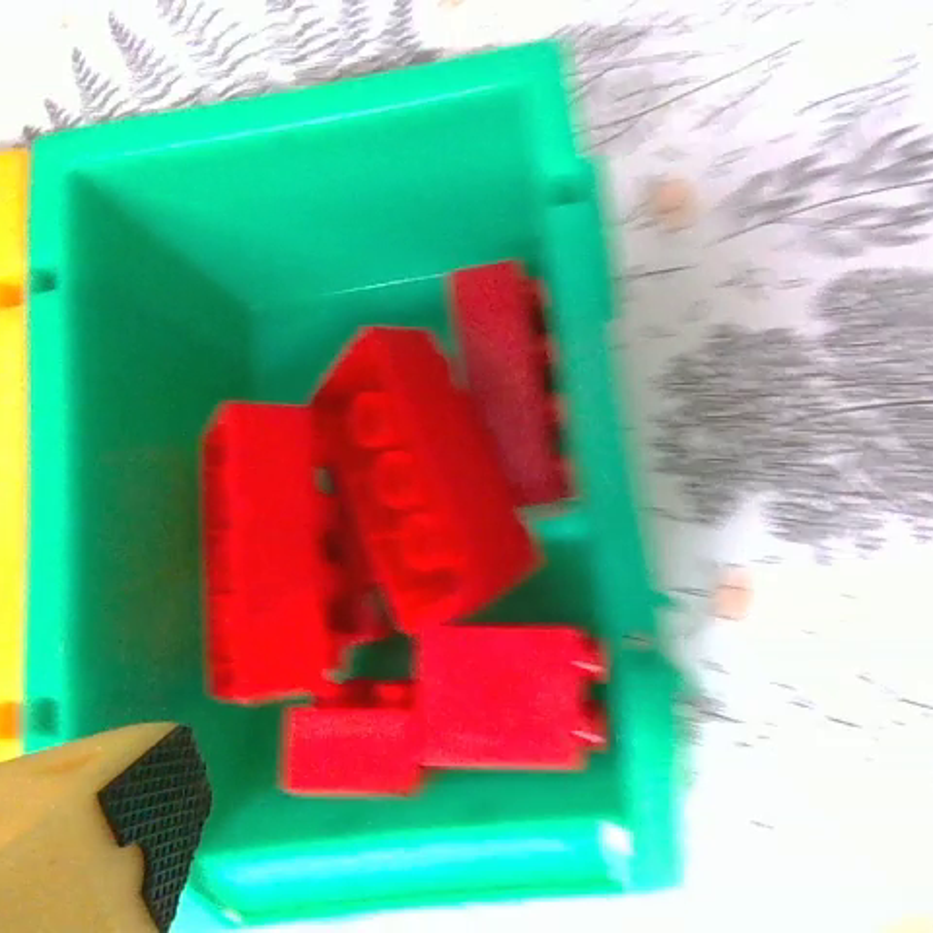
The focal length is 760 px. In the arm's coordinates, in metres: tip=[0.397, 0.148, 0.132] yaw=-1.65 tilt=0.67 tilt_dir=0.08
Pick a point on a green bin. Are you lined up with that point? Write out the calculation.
Green bin: pixel (584, 292)
Going straight down, the gripper lands at: (604, 717)
Gap right in the picture ~ -0.001 m
Gap up in the picture ~ 0.078 m
Picture right, in the arm's axes = (cos(yaw), sin(yaw)) = (cos(-1.65), sin(-1.65)) = (-0.079, -0.997)
Picture up, in the arm's axes = (-sin(yaw), cos(yaw)) = (0.997, -0.079)
Move = gap right * picture right + gap up * picture up = -0.001 * (-0.079, -0.997) + 0.078 * (0.997, -0.079) = (0.078, -0.005) m
Goal = tip + move = (0.397, 0.148) + (0.078, -0.005) = (0.475, 0.143) m
Length of the move = sqrt(0.078**2 + (-0.005)**2) = 0.078 m
Lined up (within 0.02 m)? 0.078 >= 0.02, so no
